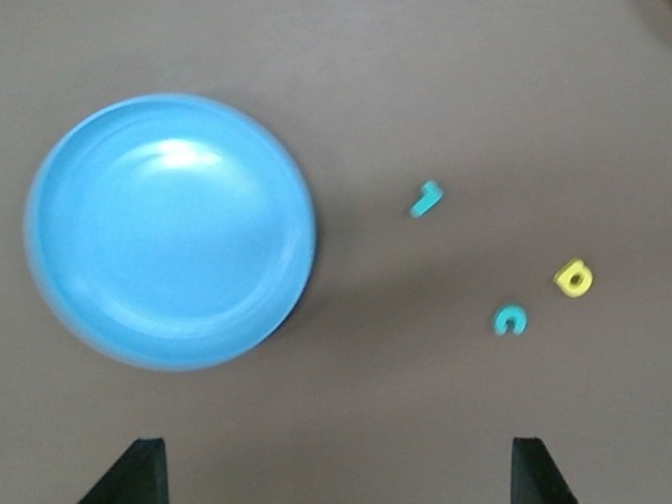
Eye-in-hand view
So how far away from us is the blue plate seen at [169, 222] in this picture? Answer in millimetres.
About 431 millimetres.

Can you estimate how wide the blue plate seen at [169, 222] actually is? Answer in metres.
About 0.199 metres across.

